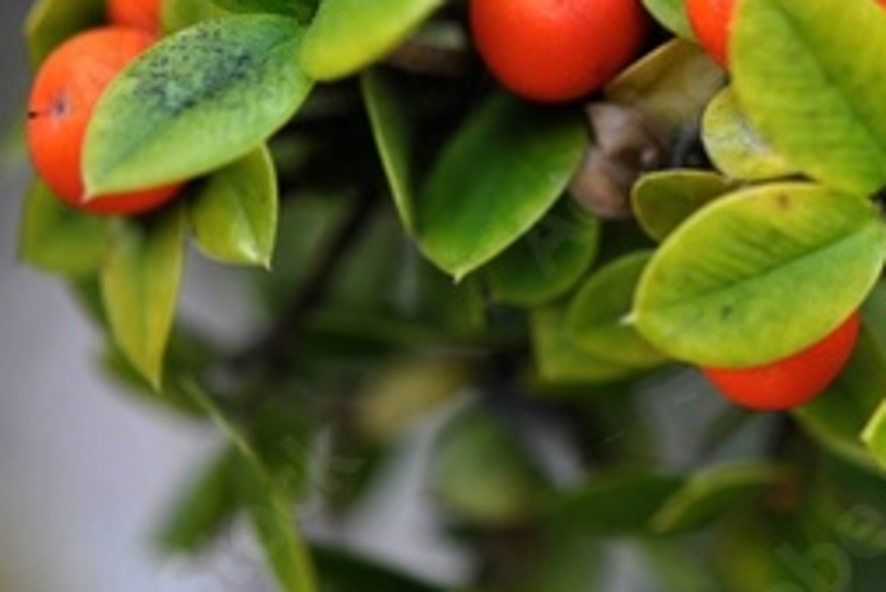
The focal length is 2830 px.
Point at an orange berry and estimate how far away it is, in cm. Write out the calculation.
Location: (75, 110)
Endpoints: (82, 33), (85, 208)
Size in the image = √((85 − 82)² + (208 − 33)²) = 175 px
Physical size ≈ 1.7 cm
Depth = focal length × physical size ÷ size in the image = 2830 × 1.7 ÷ 175 = 27.5 cm
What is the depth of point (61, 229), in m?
0.296
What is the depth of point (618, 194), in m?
0.276
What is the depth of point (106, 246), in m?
0.293
